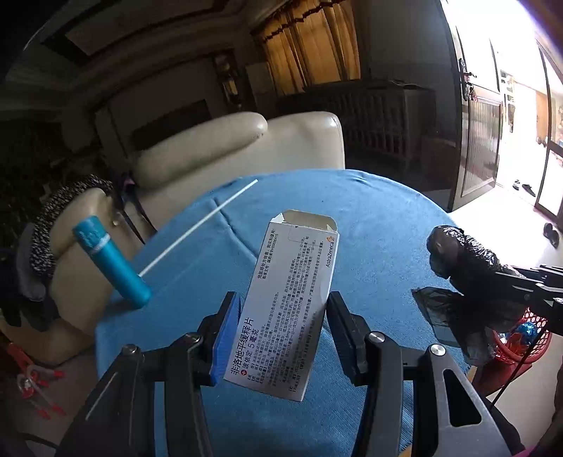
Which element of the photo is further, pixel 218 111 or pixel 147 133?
pixel 218 111

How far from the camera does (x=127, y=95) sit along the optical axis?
260.7cm

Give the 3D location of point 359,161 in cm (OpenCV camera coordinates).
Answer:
(84.6, -86.6, 210.7)

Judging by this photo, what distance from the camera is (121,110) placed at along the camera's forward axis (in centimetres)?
268.8

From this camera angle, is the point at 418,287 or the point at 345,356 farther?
the point at 418,287

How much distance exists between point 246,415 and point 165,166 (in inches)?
27.72

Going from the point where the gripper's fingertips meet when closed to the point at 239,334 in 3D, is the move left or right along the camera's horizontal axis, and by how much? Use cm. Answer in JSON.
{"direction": "left", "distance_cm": 2.3}

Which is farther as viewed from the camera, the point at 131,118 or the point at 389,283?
the point at 131,118

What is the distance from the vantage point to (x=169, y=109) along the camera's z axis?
319.7cm

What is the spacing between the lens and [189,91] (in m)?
3.214

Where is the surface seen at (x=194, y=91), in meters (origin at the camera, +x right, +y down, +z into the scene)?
(-1.719, -2.966, 3.270)

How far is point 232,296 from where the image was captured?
4.41 inches

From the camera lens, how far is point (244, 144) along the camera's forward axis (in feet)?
2.344

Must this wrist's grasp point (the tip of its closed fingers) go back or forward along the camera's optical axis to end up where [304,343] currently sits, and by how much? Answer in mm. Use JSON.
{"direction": "back", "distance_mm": 25}

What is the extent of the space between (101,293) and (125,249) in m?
0.269

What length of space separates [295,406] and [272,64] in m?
4.768

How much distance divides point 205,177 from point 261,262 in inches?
26.97

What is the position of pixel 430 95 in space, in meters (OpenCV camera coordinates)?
(1.429, -1.400, 1.324)

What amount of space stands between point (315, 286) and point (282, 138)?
775mm

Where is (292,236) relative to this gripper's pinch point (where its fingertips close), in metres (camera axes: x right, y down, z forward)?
(0.008, -0.038, 0.004)

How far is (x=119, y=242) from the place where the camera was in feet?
2.106

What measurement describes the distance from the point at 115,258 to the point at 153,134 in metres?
4.195

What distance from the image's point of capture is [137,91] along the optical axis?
267.6 centimetres

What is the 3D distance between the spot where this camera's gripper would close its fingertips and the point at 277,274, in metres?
0.017

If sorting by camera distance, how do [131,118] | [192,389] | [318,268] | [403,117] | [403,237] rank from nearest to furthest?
[192,389]
[318,268]
[403,237]
[403,117]
[131,118]

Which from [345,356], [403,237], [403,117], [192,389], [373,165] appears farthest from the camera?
[373,165]

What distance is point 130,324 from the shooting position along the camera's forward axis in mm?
348
